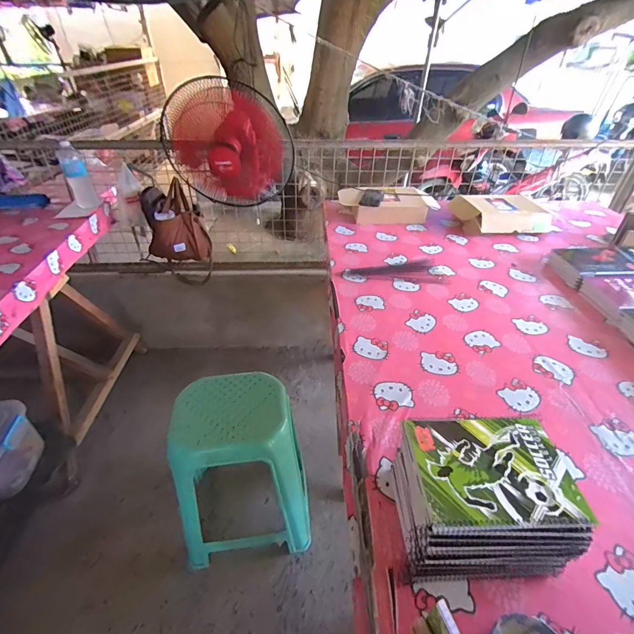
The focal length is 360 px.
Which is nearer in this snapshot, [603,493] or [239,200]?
[603,493]

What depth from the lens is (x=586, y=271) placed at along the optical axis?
104.8cm

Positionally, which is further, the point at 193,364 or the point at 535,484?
the point at 193,364

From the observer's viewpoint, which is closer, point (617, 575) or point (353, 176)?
point (617, 575)

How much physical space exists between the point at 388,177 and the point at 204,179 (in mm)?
799

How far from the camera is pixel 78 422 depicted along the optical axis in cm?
140.4

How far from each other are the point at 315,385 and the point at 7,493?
1.250m

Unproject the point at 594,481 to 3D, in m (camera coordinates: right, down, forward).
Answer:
(0.460, 0.272, 0.604)

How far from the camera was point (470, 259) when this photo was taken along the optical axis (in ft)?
3.872

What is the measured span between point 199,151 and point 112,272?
771 mm

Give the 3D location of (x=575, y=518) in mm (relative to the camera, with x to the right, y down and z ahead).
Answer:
(306, 239, 432)

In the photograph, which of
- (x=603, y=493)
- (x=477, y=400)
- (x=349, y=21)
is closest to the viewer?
(x=603, y=493)

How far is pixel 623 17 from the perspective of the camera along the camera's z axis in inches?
75.21

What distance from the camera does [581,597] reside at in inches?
18.90

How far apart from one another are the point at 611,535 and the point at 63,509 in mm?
1569

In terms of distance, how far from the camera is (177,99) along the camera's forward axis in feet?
3.588

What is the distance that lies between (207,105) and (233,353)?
125.6cm

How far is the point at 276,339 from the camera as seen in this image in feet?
6.826

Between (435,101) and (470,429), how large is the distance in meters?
1.544

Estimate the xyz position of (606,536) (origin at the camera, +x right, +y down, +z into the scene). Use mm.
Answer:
(428, 324, 539)

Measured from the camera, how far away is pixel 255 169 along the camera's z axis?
151.7 centimetres

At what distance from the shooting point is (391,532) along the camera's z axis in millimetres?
533

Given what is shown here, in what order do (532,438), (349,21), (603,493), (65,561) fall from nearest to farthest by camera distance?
(532,438), (603,493), (65,561), (349,21)
